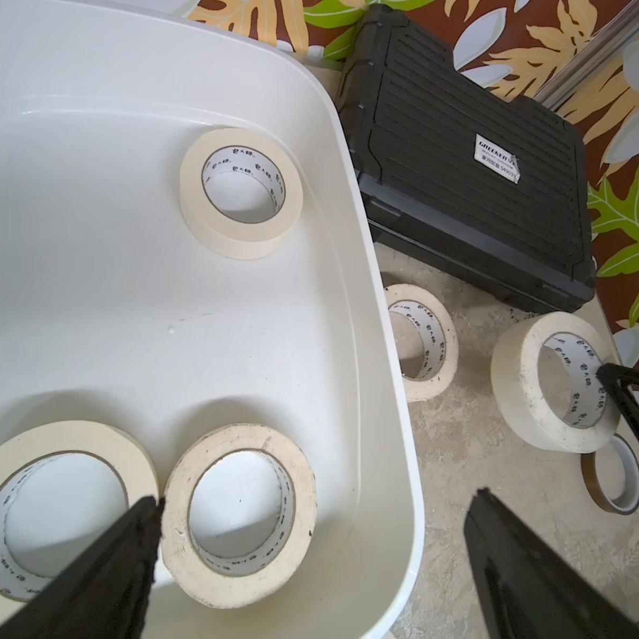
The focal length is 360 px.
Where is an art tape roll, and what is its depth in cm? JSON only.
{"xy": [242, 196], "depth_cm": 38.0}
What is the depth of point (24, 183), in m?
0.305
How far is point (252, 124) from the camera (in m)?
0.390
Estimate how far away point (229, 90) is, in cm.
35.9
